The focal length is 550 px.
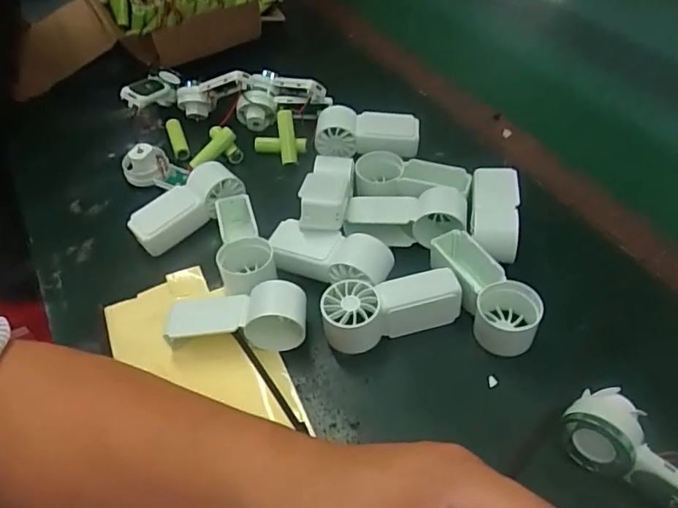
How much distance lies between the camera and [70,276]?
0.44 m

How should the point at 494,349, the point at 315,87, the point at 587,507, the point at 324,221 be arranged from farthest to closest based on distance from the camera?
the point at 315,87 > the point at 324,221 > the point at 494,349 > the point at 587,507

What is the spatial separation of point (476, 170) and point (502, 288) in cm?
12.3

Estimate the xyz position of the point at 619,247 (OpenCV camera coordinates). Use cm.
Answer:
(21.3, -0.5, 41.5)

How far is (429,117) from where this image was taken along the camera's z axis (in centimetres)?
55.3

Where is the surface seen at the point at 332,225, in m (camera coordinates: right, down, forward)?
(-0.005, -0.021, 0.400)

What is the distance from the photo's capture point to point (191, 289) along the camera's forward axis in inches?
16.36

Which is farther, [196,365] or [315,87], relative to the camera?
[315,87]

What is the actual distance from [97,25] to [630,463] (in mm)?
736

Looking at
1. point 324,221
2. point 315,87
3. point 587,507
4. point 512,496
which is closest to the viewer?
point 512,496

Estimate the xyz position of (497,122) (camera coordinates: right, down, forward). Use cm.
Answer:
(15.5, -12.9, 53.3)

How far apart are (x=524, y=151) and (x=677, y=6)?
502 millimetres

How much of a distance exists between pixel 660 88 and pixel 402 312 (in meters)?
0.63

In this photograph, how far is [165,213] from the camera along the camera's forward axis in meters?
0.45

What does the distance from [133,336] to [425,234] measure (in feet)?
0.76

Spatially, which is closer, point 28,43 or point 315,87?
point 315,87

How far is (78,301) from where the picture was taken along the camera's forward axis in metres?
0.42

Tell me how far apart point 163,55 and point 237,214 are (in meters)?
0.30

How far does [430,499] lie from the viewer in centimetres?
20.7

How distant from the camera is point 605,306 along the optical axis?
0.40m

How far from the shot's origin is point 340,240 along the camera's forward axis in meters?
0.40

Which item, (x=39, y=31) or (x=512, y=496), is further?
(x=39, y=31)

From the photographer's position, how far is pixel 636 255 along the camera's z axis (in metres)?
0.41
